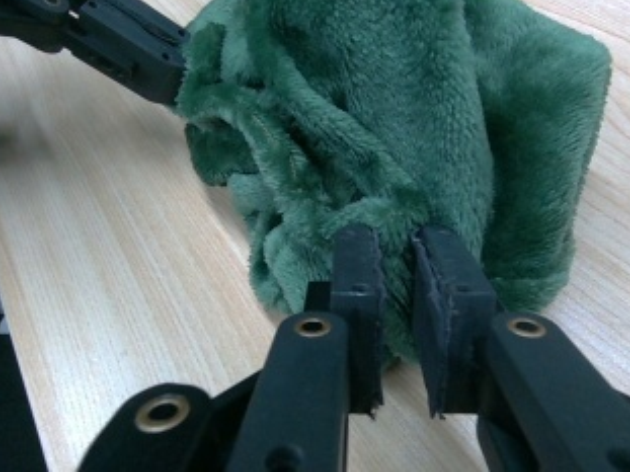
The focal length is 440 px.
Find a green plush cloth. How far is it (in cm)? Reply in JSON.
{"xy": [387, 108], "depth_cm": 10.0}
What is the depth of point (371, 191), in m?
0.102
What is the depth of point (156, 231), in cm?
18.0
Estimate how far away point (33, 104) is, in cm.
24.8
